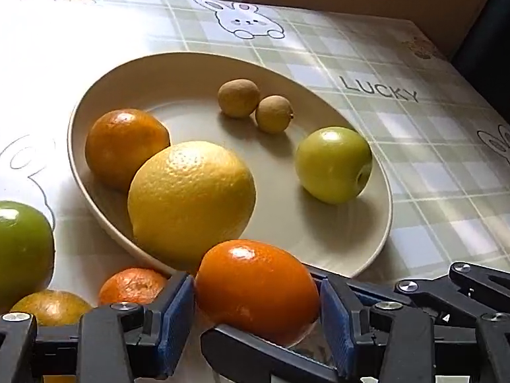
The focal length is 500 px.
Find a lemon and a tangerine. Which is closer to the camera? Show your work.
Lemon: at (192, 196), depth ≈ 21.2 cm
Tangerine: at (251, 286), depth ≈ 13.9 cm
Depths: 13.9 < 21.2
Closer: tangerine
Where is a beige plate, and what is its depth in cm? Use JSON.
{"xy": [174, 86], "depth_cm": 32.9}
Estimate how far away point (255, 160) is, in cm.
31.5
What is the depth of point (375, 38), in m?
0.55
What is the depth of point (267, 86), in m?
0.35
